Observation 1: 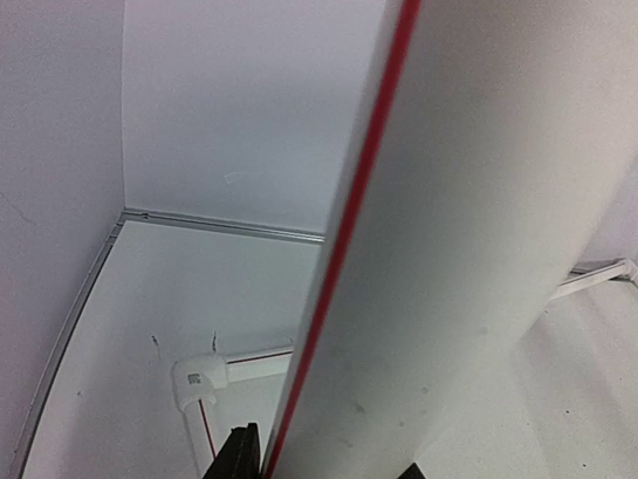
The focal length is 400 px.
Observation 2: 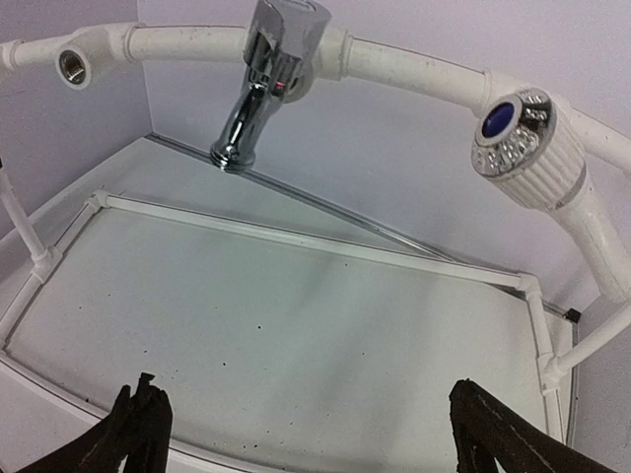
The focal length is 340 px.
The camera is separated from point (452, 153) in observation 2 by 0.522 metres.
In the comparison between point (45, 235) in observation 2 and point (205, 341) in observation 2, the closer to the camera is point (205, 341) in observation 2.
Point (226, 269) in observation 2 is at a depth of 0.544 metres.
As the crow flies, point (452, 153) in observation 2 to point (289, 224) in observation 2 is 0.319 metres.
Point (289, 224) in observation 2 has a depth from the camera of 0.635 metres.
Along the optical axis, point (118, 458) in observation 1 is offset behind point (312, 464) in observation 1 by 0.207 metres.
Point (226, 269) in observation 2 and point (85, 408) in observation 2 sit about 0.312 metres from each other.
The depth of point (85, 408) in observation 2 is 0.350 metres.
